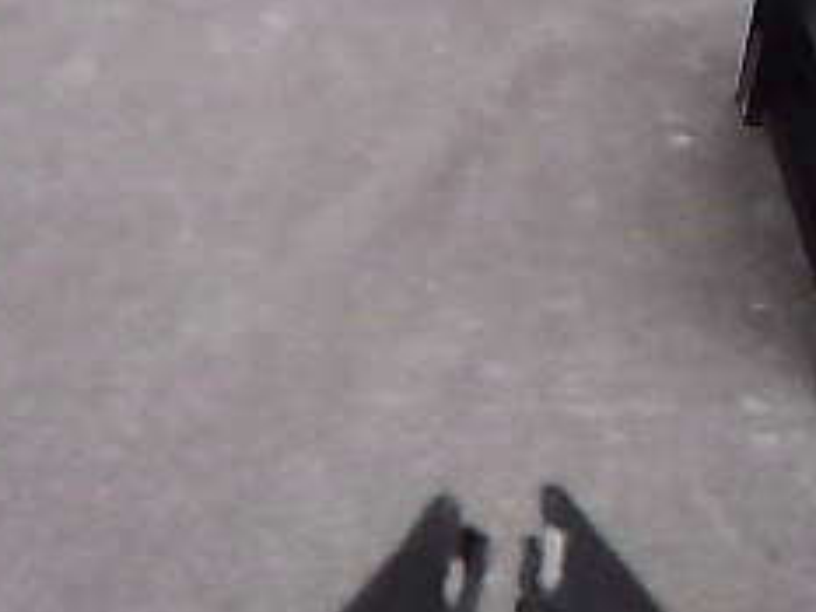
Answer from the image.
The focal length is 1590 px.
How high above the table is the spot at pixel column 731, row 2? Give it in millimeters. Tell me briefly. Its height is 0 millimetres.
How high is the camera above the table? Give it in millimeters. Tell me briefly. It's 206 millimetres up.
